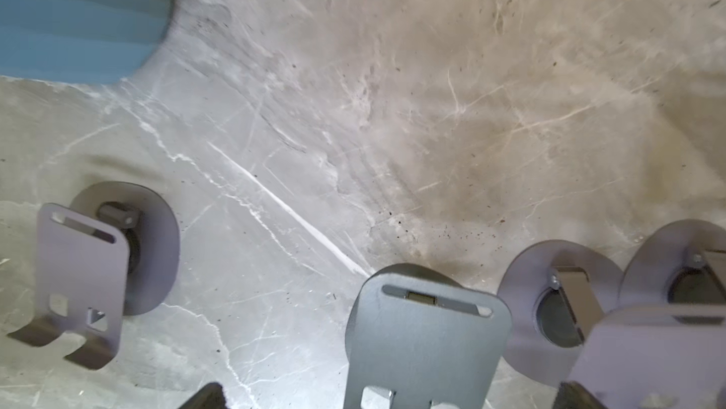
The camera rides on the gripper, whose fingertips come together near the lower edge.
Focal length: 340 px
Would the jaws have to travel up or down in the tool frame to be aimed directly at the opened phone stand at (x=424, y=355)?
down
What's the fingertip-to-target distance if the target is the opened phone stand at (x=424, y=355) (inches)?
1.8
